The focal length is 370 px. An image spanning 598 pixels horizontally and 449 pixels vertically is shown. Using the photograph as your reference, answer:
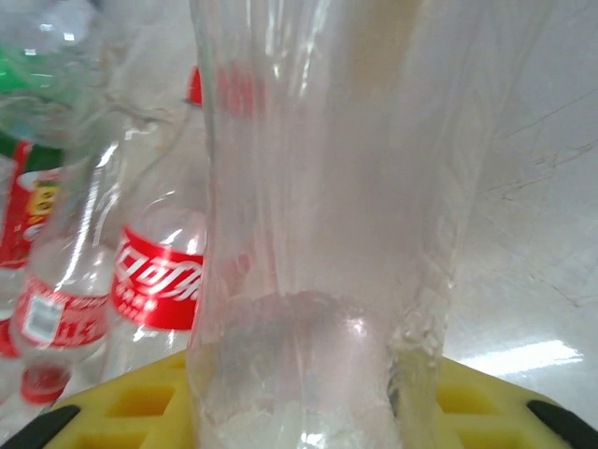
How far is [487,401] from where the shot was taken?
0.062 meters

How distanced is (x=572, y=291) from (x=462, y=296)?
0.136ft

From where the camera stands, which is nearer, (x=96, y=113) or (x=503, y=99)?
(x=503, y=99)

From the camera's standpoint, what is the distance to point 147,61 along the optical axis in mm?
240

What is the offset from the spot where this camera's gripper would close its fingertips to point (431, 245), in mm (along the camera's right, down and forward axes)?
(62, -26, 78)

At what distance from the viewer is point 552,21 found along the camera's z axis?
0.141 m

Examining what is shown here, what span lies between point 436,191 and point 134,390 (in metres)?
0.145

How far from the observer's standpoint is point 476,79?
6.06 inches

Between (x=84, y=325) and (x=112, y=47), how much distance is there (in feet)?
0.625

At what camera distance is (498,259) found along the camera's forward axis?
0.159 metres

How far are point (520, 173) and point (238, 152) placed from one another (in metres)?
0.139

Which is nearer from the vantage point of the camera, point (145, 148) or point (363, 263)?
point (363, 263)

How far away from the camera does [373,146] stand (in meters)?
0.177

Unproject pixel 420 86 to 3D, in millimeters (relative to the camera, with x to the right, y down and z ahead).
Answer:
(56, -62, 163)

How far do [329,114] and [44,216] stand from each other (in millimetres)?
203

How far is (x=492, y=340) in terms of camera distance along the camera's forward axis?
0.535 feet

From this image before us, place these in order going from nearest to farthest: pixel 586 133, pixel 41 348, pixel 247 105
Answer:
pixel 586 133 < pixel 247 105 < pixel 41 348

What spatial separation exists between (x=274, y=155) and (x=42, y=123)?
0.149m

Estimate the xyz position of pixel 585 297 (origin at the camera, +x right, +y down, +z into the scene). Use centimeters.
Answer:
(11.7, 2.9, 14.6)

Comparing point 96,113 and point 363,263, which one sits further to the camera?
point 96,113

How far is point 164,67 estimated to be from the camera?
0.768 ft

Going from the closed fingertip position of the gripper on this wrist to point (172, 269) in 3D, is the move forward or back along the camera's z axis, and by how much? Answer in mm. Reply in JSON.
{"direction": "forward", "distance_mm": 80}

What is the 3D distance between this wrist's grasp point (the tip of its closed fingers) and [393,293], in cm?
10.0

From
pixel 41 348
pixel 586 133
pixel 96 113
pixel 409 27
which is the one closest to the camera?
pixel 586 133

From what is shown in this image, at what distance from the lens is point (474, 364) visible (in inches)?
6.60

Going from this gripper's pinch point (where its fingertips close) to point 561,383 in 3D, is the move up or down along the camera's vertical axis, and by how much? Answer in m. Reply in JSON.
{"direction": "down", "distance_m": 0.031}

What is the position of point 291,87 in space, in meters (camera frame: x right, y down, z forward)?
(-0.001, -0.072, 0.191)
